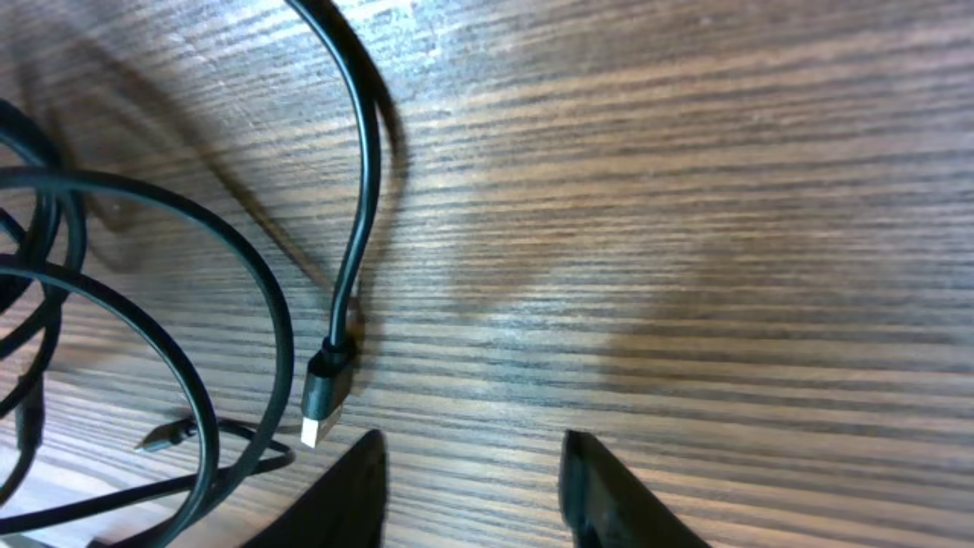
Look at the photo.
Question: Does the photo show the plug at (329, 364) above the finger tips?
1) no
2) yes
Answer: 2) yes

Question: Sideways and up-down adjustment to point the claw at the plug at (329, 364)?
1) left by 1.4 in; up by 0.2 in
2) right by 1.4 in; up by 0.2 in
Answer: 1) left by 1.4 in; up by 0.2 in

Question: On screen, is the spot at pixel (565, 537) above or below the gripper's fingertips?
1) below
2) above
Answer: 1) below

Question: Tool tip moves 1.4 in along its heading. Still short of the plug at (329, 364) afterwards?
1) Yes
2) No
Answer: 2) No

